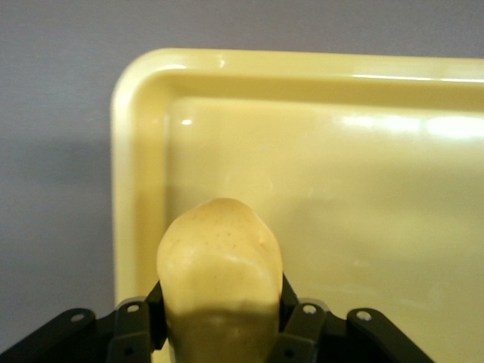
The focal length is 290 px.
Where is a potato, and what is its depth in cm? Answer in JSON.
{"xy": [219, 262], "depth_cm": 11.6}
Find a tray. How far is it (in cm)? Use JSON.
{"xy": [353, 151], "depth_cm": 20.2}
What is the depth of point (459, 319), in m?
0.21
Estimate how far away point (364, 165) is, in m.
0.20
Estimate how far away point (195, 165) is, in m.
0.22
